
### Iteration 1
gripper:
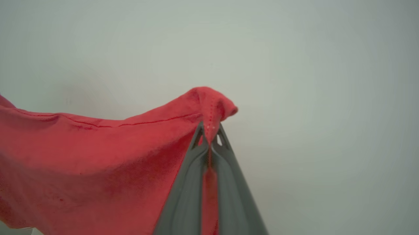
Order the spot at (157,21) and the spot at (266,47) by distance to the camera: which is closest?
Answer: the spot at (266,47)

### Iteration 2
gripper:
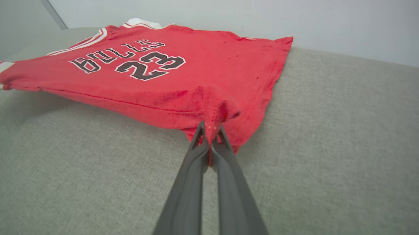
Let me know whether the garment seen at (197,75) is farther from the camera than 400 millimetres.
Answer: no
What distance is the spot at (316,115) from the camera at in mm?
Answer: 174 millimetres
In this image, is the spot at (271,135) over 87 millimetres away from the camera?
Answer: yes

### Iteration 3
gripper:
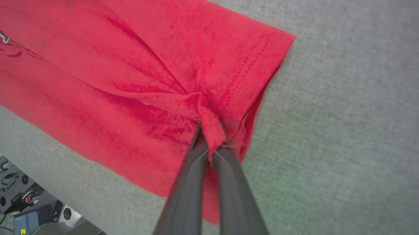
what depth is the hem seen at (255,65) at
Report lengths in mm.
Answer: 100 millimetres
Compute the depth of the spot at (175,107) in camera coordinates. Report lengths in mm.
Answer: 105 millimetres

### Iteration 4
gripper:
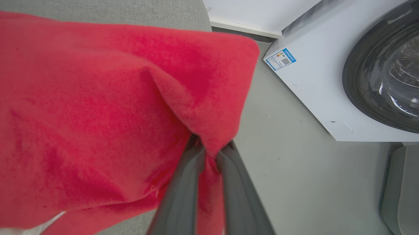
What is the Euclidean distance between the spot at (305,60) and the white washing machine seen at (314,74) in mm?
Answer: 73 millimetres
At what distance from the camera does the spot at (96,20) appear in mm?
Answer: 153 millimetres
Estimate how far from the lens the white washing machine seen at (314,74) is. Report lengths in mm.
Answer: 610 millimetres
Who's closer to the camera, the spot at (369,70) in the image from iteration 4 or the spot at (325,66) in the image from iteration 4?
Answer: the spot at (369,70) in the image from iteration 4

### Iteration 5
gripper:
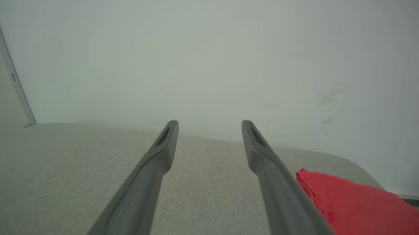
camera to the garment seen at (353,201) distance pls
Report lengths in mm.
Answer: 243 millimetres
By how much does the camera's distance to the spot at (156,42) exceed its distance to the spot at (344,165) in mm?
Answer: 203 millimetres
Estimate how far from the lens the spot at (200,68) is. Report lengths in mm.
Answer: 596 millimetres
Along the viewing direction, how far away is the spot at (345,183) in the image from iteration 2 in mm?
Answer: 131 millimetres
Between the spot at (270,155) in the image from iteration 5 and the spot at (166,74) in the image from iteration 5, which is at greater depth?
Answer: the spot at (166,74) in the image from iteration 5
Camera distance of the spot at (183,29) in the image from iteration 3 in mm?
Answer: 110 millimetres
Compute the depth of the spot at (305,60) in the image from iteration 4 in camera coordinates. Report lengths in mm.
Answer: 592 millimetres
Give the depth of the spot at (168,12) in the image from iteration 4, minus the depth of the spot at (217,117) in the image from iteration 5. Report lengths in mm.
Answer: -457 millimetres
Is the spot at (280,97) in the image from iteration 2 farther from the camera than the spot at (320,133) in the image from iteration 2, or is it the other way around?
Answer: the spot at (280,97) in the image from iteration 2
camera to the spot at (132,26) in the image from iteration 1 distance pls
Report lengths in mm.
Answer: 265 millimetres
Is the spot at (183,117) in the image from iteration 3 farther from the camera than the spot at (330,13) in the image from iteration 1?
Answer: no
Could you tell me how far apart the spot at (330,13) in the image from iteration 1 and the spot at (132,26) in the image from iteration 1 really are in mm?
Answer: 290 millimetres
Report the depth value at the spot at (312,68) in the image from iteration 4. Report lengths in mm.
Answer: 604 millimetres
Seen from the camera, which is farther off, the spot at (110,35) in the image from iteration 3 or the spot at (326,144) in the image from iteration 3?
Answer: the spot at (110,35) in the image from iteration 3
